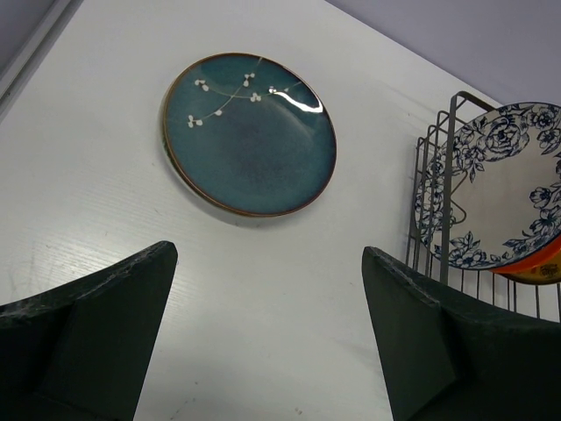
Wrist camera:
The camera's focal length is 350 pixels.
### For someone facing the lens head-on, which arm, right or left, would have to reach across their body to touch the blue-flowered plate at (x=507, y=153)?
right

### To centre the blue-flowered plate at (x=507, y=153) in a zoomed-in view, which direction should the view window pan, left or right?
right

